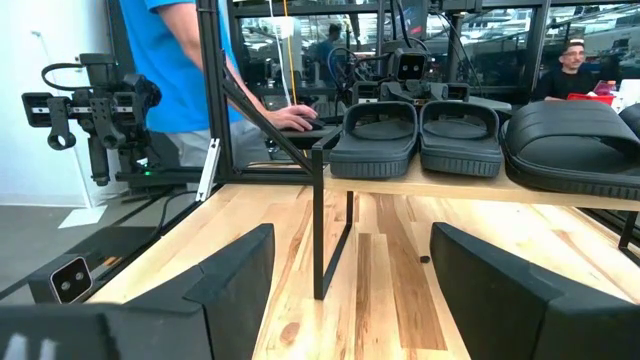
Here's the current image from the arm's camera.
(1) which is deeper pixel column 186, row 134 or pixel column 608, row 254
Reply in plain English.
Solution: Looks like pixel column 186, row 134.
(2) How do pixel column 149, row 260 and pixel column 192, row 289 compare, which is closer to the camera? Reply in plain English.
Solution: Should be pixel column 192, row 289.
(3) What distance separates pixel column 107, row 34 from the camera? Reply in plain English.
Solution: Roughly 2550 millimetres.
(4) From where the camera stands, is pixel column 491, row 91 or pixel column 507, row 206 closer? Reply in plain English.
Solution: Pixel column 507, row 206 is in front.
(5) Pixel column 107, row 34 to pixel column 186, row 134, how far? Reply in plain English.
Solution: About 2421 millimetres, straight-line.
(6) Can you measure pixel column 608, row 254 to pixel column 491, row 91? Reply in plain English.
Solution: Estimated: 3341 millimetres.
